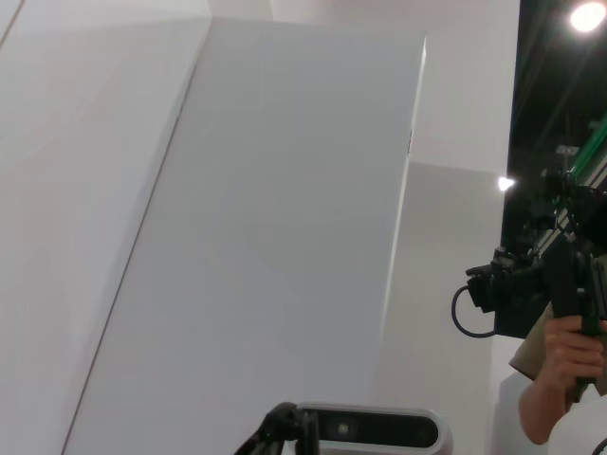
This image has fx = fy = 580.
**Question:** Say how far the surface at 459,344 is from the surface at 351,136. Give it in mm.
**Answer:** 1192

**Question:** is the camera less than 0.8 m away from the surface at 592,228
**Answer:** Nope

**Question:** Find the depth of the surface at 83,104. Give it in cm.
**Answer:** 72.7

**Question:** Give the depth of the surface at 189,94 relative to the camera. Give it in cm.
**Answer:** 100.6

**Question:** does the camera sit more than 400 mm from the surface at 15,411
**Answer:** Yep

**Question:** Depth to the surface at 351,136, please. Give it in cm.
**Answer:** 95.2

